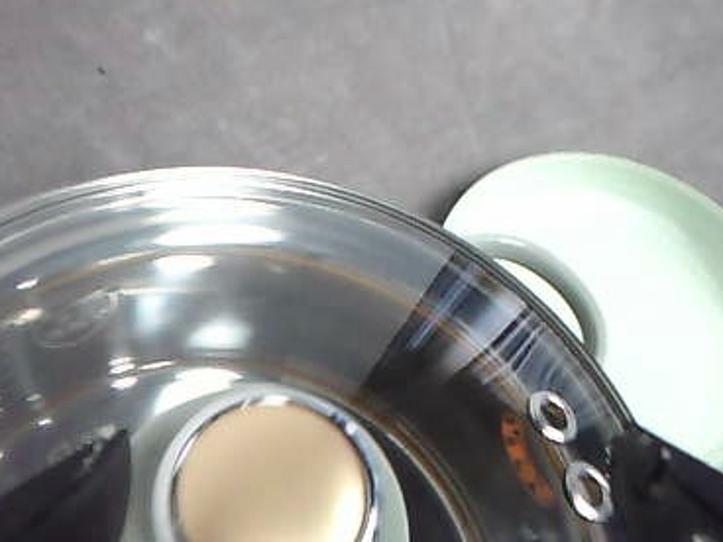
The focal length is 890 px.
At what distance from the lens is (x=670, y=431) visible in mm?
434

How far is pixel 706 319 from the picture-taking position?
18.66 inches

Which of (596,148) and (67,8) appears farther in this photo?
(596,148)

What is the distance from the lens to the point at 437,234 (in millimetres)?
293

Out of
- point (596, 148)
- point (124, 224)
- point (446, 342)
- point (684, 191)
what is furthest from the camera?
point (596, 148)

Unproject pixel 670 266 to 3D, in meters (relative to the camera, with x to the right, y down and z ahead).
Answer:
(0.170, -0.003, 0.488)

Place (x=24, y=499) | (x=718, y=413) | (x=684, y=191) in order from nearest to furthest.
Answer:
(x=24, y=499)
(x=718, y=413)
(x=684, y=191)

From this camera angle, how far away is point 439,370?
298mm

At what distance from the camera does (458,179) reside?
19.40 inches

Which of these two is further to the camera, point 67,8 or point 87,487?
point 67,8

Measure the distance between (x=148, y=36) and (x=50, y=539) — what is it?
1.420 ft

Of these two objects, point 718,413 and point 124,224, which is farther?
point 718,413

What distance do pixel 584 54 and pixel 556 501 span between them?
0.372m

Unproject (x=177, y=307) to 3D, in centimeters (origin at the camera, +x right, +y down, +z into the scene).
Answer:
(-5.9, 1.2, 28.8)

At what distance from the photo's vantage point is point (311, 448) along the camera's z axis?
0.189 m

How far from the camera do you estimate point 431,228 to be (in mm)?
293

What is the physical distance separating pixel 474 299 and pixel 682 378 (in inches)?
8.35

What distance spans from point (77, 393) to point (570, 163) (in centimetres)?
30.7

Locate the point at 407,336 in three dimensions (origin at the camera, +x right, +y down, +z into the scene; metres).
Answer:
(0.016, 0.022, 0.298)

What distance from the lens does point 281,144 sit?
47.7 centimetres

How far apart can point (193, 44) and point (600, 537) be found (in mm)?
355

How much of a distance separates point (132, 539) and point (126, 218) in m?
0.110

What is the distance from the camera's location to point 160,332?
0.952 feet
